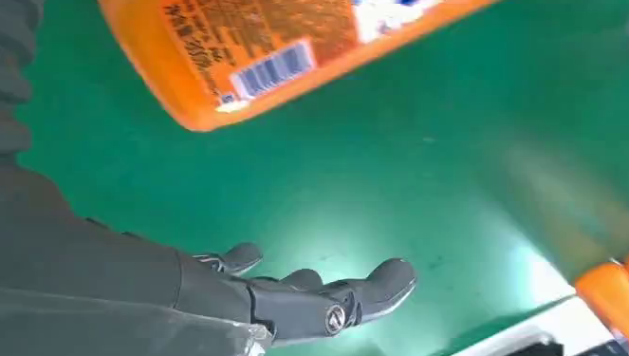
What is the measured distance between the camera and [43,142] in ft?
0.77

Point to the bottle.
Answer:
(334,20)

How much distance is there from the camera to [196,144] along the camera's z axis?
10.60 inches

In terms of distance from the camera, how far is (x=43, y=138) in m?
0.23

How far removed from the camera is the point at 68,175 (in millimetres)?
257

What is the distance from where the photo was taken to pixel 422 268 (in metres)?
0.49

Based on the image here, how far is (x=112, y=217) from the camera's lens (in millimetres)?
293
